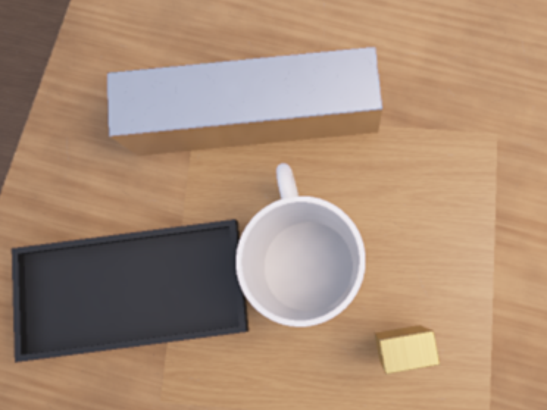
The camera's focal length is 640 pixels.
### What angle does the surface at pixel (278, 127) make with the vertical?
approx. 0°

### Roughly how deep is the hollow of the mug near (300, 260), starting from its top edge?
approx. 8 cm

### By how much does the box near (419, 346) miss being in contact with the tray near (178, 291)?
approx. 10 cm

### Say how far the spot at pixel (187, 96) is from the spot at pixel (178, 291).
approx. 16 cm

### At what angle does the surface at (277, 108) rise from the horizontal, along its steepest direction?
approx. 0°

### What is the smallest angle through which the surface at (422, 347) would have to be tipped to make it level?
approx. 0°

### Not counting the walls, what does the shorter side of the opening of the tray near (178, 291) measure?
approx. 8 cm

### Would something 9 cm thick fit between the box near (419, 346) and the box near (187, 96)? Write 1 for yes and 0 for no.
1

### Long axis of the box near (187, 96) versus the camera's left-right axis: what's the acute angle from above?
approx. 4°

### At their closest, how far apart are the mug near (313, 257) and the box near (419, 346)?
approx. 3 cm

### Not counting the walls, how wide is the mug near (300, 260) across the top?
approx. 8 cm

